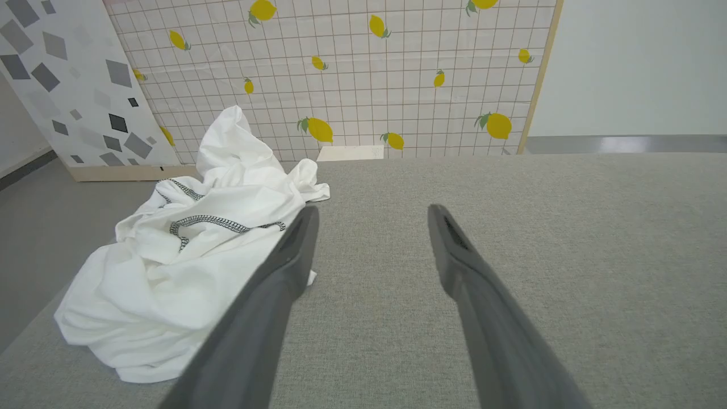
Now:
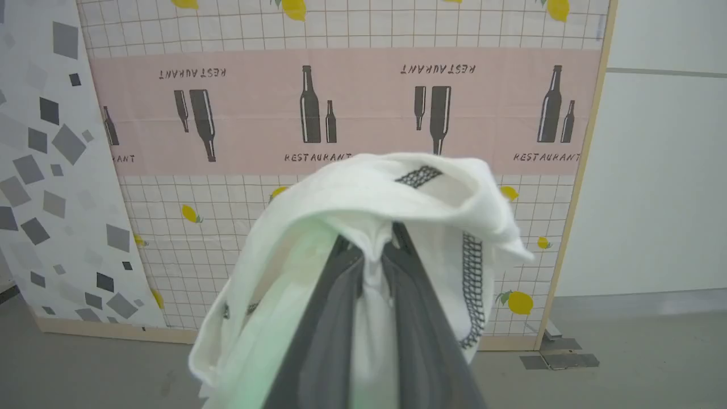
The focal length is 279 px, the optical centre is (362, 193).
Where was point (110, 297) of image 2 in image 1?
[126, 138]
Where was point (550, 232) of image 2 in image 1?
[532, 42]
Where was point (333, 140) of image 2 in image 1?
out of view
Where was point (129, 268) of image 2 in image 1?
[136, 104]
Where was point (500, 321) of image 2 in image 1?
[478, 146]
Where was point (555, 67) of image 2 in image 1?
out of view
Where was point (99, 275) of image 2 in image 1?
[111, 116]
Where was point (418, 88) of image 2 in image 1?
out of view
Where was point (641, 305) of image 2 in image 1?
[627, 148]
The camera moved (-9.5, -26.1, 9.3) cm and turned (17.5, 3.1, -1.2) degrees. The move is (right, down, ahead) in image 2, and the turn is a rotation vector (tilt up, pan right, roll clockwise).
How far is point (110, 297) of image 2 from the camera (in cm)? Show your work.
In image 1: (126, 138)
Lens distortion: too large to triangulate
Depth ~ 88.0 cm
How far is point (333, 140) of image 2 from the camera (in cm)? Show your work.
In image 1: out of view, so can't triangulate
Depth ~ 70.1 cm
